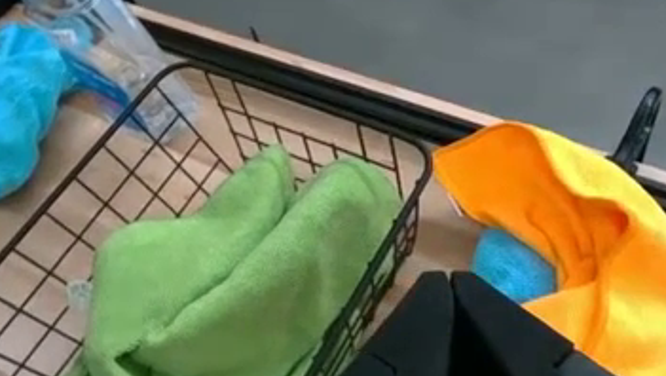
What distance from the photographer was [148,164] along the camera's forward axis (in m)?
0.581

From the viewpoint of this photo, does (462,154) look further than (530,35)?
No

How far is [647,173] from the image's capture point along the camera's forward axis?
1.435ft

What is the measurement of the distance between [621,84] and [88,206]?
4.650 feet

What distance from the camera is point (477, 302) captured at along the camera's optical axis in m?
0.088

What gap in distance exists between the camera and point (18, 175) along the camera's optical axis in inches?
23.36

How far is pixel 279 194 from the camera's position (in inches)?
16.09

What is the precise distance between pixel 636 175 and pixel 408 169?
176 mm

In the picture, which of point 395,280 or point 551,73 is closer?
point 395,280

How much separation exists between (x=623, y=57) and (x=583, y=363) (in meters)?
1.752

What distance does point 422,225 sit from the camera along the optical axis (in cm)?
47.7

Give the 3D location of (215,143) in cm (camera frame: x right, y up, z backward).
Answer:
(-10.5, 4.1, -57.5)

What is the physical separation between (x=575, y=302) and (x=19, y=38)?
646 mm

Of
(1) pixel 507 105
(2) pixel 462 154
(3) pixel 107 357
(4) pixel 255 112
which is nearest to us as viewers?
(3) pixel 107 357

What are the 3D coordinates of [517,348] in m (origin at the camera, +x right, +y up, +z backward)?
(0.022, -0.019, -0.072)

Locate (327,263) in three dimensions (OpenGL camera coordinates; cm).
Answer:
(-0.2, -4.5, -36.9)

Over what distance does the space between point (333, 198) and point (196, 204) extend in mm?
208

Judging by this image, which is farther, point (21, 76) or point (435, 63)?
point (435, 63)

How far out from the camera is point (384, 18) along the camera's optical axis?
1.893 meters

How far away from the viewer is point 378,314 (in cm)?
44.8

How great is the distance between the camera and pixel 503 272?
413 mm

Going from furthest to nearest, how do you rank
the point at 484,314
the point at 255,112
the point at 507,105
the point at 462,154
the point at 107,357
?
the point at 507,105 → the point at 255,112 → the point at 462,154 → the point at 107,357 → the point at 484,314

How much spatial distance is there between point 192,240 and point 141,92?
181mm
